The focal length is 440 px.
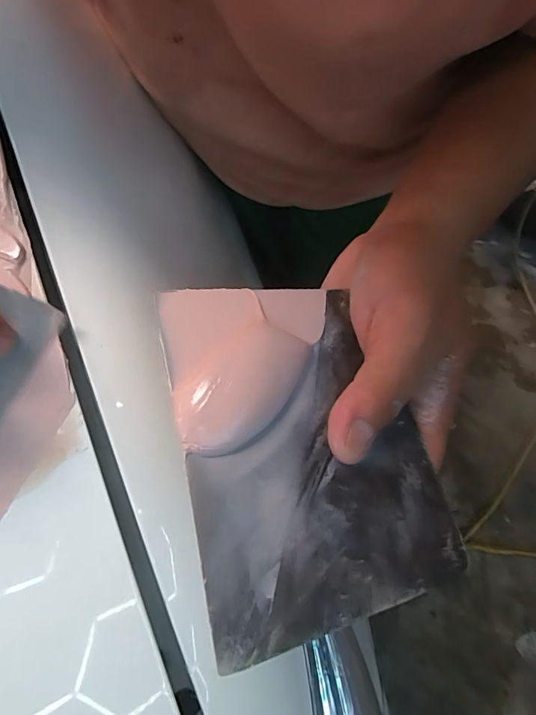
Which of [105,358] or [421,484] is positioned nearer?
[421,484]

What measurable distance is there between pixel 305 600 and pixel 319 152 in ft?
1.080

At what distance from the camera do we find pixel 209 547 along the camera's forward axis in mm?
151

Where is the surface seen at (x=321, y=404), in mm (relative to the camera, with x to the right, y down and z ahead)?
(22, 19, 181)

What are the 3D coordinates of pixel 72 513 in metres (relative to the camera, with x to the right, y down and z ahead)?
(-0.099, 0.078, 0.221)

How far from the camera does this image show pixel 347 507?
16.4cm

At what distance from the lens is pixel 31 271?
9.17 inches

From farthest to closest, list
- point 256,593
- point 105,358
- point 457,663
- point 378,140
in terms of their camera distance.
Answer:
point 457,663 > point 378,140 > point 105,358 > point 256,593

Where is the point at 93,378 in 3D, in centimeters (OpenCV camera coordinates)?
(-9.5, 1.2, 23.9)

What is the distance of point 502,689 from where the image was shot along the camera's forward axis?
1.062m

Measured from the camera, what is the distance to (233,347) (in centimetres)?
17.7

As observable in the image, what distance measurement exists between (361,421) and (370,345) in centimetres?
3.1

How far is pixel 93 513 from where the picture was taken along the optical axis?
223mm

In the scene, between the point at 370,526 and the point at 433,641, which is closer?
the point at 370,526

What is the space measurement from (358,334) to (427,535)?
83 millimetres

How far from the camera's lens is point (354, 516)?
0.534 feet

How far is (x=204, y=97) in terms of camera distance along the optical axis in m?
0.320

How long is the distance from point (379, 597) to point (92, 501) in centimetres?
14.7

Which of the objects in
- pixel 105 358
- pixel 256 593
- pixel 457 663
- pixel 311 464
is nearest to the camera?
pixel 256 593

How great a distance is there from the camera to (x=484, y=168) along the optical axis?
0.225 metres

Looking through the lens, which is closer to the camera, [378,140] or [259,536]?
[259,536]

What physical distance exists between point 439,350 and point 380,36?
16.8 cm

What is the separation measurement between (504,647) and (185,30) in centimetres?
138.9
